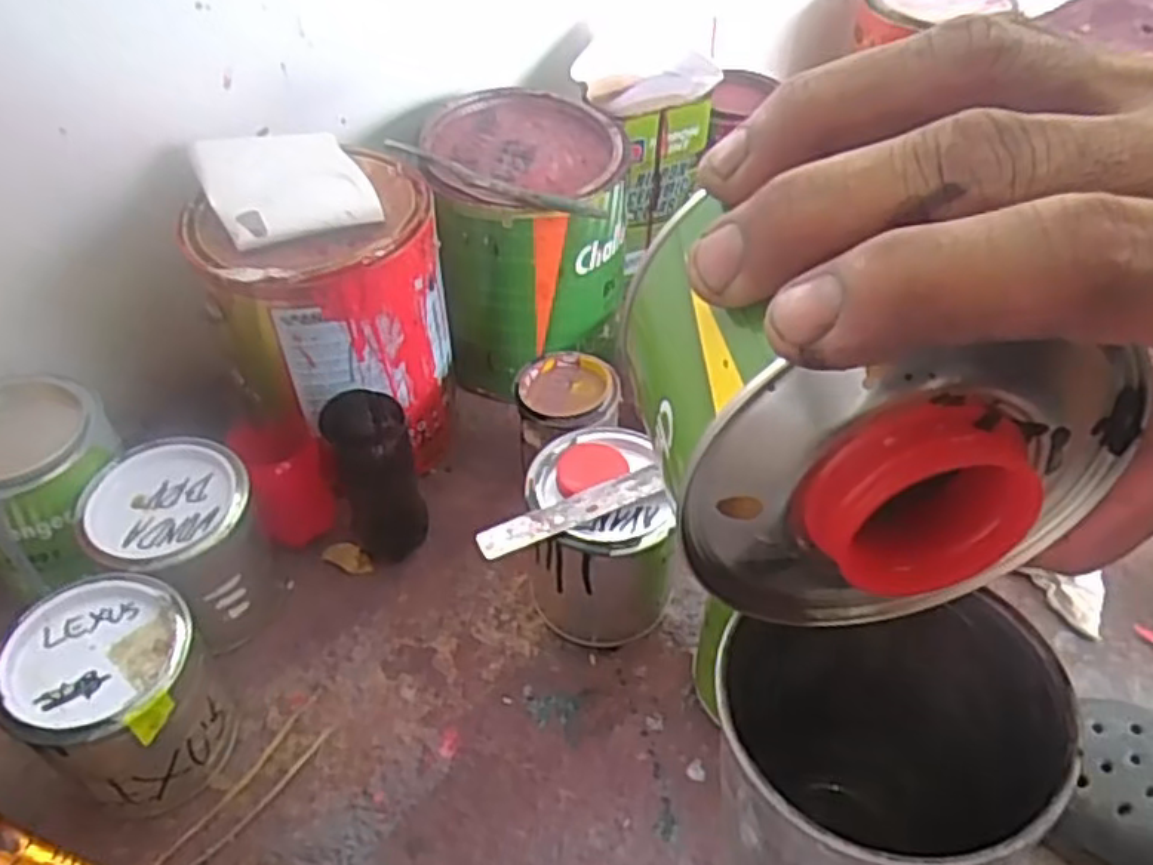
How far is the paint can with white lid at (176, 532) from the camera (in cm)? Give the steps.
Edges: (96, 474), (275, 608)
Real span ≈ 15.0 cm
Apparent span = √((275 − 96)² + (608 − 474)²) = 224 px
Focal length ≈ 900 px
Distance from the camera = focal length × real span / apparent span = 900 × 15.0 / 224 = 60.3 cm
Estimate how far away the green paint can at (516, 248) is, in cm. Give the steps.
Edges: (507, 88), (507, 401)
Real span ≈ 25.6 cm
Apparent span = 401 − 88 = 313 px
Distance from the camera = focal length × real span / apparent span = 900 × 25.6 / 313 = 73.6 cm
